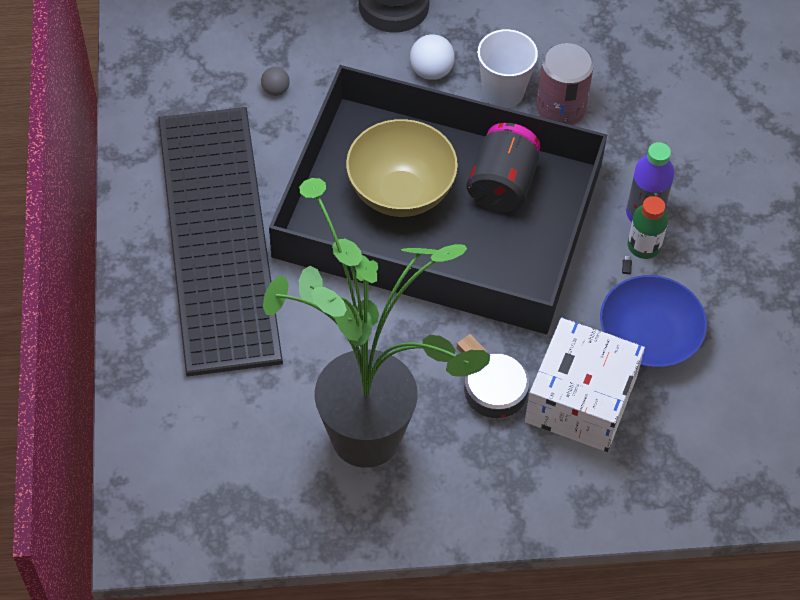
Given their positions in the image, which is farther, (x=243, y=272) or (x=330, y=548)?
(x=243, y=272)

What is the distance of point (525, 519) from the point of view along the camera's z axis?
2227mm

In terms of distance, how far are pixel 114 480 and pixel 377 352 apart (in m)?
0.380

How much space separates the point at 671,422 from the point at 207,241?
684mm

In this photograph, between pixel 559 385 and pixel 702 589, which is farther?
pixel 702 589

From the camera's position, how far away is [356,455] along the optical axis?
2.217 m

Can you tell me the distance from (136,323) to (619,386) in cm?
66.0

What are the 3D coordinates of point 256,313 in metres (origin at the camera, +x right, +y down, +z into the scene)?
(-0.195, 0.018, 2.367)

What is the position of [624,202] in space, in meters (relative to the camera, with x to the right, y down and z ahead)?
(0.322, -0.140, 2.491)

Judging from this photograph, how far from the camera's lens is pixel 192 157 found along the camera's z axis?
250.2cm

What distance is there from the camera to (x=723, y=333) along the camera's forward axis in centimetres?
237.8

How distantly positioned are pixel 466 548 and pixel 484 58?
2.477 ft

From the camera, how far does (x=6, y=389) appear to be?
302.0cm

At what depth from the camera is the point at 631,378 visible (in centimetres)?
224.4

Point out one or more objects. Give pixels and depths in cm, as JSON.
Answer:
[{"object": "can", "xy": [498, 387], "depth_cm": 228.8}]

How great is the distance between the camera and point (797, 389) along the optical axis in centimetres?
233.4

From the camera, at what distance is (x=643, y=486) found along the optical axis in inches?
88.77

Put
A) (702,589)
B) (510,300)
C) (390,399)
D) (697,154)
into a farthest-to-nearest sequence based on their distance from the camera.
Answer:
(702,589), (697,154), (510,300), (390,399)
